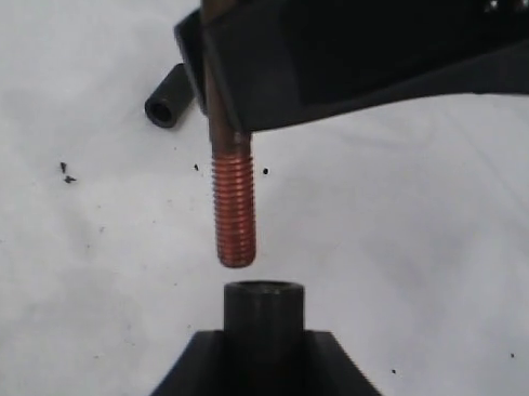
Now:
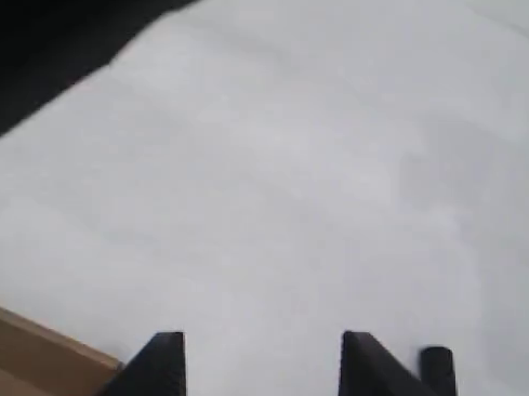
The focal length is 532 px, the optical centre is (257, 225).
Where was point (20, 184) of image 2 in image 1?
out of view
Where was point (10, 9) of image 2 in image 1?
out of view
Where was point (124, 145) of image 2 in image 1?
out of view
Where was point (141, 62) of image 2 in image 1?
out of view
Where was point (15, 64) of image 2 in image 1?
out of view
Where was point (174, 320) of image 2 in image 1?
out of view
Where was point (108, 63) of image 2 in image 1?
out of view
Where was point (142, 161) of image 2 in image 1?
out of view
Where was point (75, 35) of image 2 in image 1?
out of view
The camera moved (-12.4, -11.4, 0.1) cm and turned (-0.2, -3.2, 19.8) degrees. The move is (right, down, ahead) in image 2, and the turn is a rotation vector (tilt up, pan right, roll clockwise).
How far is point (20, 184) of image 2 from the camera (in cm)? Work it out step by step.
Same point in image 1: out of view, so can't triangulate
Depth by eye ~ 28.5 cm
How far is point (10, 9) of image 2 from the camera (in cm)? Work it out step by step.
Same point in image 1: out of view, so can't triangulate
Depth by eye ~ 37.7 cm
